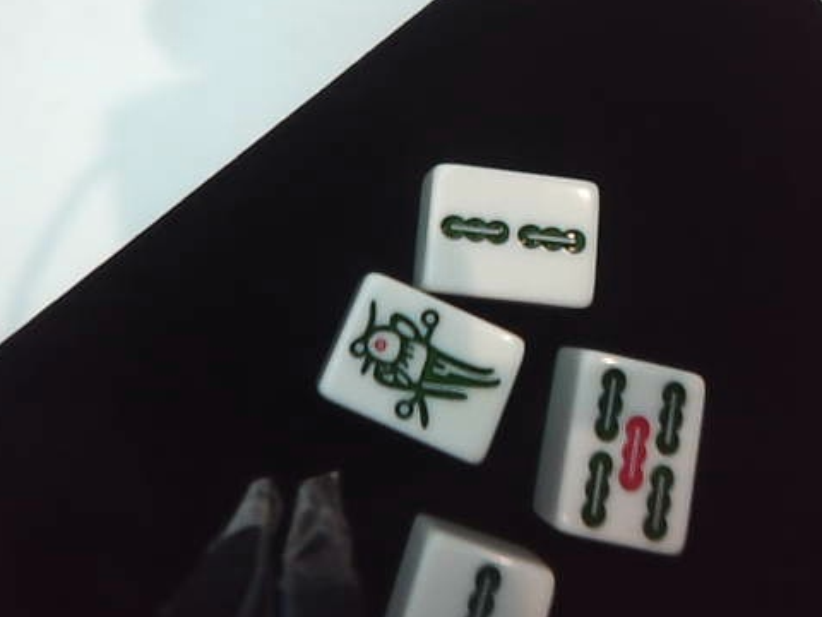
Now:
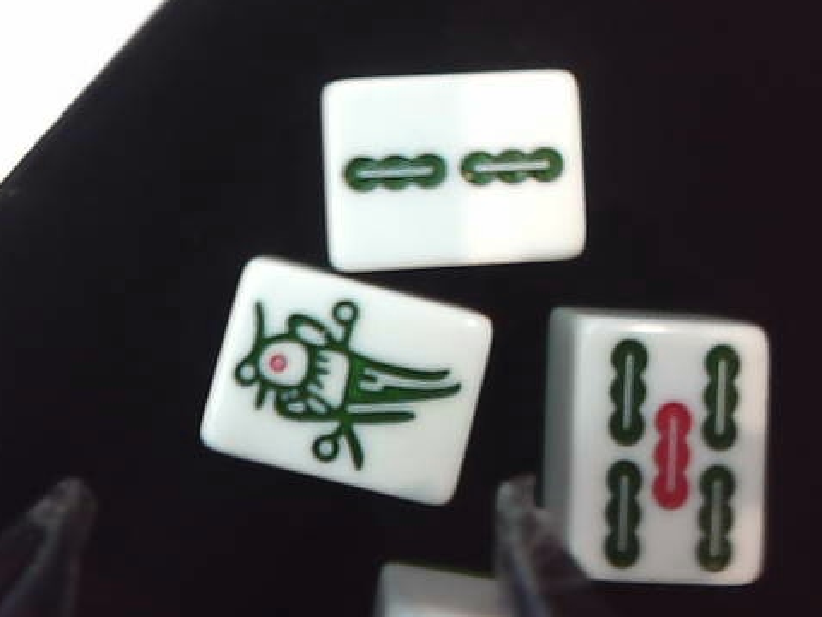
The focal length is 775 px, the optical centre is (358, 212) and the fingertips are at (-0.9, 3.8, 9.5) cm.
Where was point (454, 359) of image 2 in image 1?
[498, 362]
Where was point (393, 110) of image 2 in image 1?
[479, 188]
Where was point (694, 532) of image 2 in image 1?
[643, 510]
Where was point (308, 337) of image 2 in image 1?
[403, 331]
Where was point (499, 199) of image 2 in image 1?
[541, 259]
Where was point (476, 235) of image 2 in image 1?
[523, 281]
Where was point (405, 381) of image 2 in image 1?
[462, 372]
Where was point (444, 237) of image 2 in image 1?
[501, 279]
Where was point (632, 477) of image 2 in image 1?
[606, 464]
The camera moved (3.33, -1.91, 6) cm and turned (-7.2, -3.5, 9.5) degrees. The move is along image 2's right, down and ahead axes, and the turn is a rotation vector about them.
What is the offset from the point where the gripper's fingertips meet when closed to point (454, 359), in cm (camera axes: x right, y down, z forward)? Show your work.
Match in image 1: (498, 362)
Lens distortion: small
Corrected for the turn = (498, 362) rotated by (7.2, 3.5, -9.5) degrees = (560, 236)
Parallax in y = 236 - 359 = -123 px
Pixels from centre = 236 - 212 = 24 px
Depth = (focal length * move down - pixels from centre * move ahead) / parallax = (775 * (-1.91) - 24 * 6) / (-123) = (-1480.25 - 144) / (-123) = -1624.25 / (-123) = 13.2 cm
Right of the camera = (x - centre x) * depth / focal length = (454 - 358) * 13.2 / 775 = 1.6 cm
Down from the camera = (y - centre y) * depth / focal length = (359 - 212) * 13.2 / 775 = 2.5 cm
Offset = (right, down, depth) - fingertips = (1.6, 2.5, 13.2) - (-0.9, 3.8, 9.5) = (2.5, -1.3, 3.7) cm
Between the fingers? no
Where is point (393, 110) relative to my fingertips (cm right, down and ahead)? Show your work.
Match in image 1: (479, 188)
Lens distortion: small
Corrected for the turn = (479, 188) rotated by (7.2, 3.5, -9.5) degrees = (516, 65)
Parallax in x = 516 - 393 = 123 px
Pixels from centre = 516 - 358 = 158 px
Depth = (focal length * move right - pixels from centre * move ahead) / parallax = (775 * 3.33 - 158 * 6) / 123 = (2580.75 - 948) / 123 = 1632.75 / 123 = 13.3 cm
Right of the camera = (x - centre x) * depth / focal length = (393 - 358) * 13.3 / 775 = 0.6 cm
Down from the camera = (y - centre y) * depth / focal length = (110 - 212) * 13.3 / 775 = -1.8 cm
Offset = (right, down, depth) - fingertips = (0.6, -1.8, 13.3) - (-0.9, 3.8, 9.5) = (1.5, -5.6, 3.8) cm
Between the fingers? no
